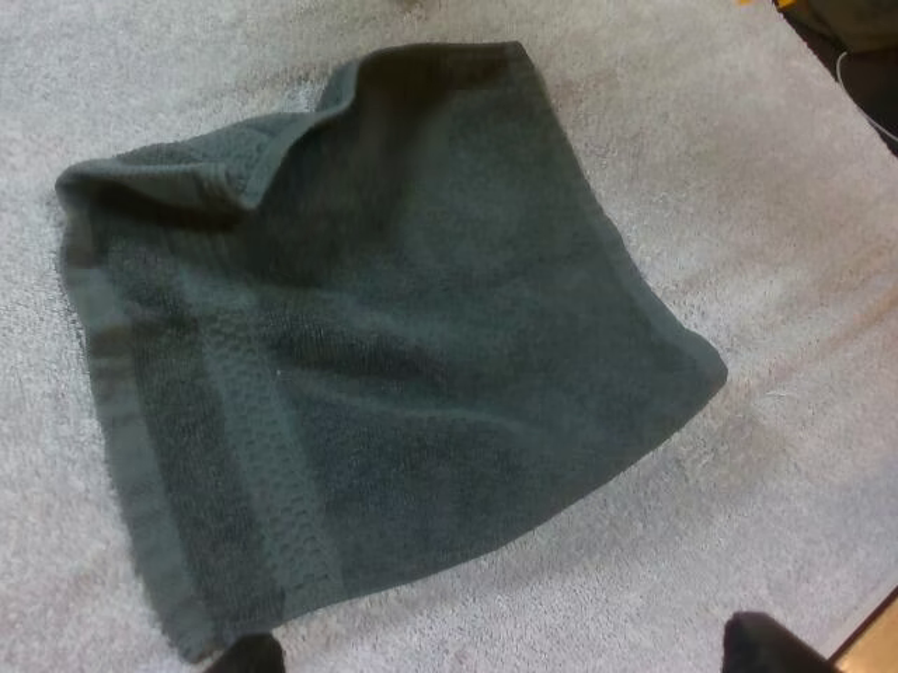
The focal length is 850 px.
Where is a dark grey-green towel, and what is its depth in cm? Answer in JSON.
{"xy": [382, 340], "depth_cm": 38.9}
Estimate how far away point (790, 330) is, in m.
0.488
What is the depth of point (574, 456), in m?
0.402
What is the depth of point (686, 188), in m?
0.503
